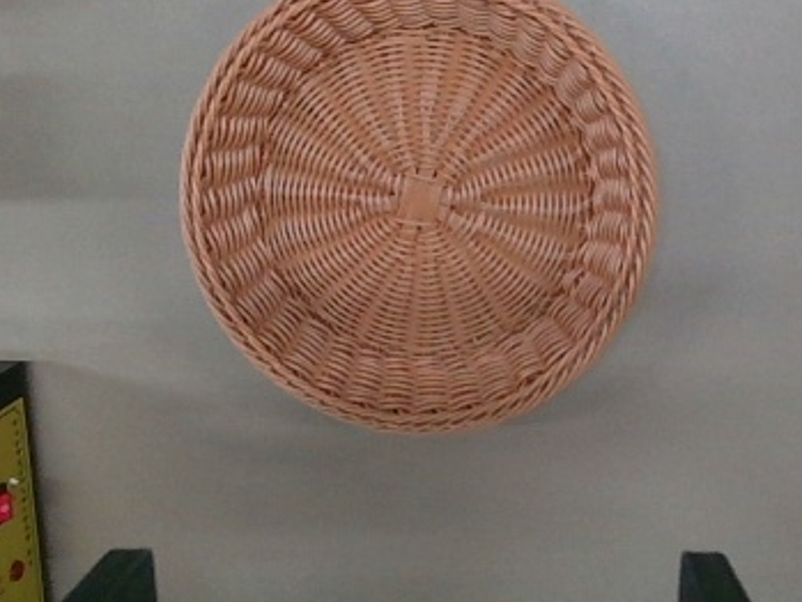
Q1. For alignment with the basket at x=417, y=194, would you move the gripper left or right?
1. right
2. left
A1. 2. left

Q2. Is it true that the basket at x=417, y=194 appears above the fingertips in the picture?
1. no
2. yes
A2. 2. yes

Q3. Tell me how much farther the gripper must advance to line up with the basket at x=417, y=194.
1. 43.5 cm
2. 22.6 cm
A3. 1. 43.5 cm

